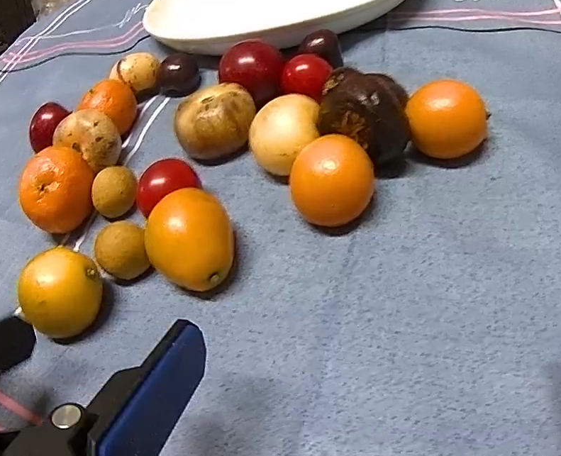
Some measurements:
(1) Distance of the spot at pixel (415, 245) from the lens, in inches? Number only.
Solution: 6.5
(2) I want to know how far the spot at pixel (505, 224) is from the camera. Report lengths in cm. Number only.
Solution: 16.0
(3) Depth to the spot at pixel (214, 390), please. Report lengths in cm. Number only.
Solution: 14.5
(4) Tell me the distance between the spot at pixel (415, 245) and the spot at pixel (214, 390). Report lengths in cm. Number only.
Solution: 9.4
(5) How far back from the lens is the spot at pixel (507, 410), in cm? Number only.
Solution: 11.2
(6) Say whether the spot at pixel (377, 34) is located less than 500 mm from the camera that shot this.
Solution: yes
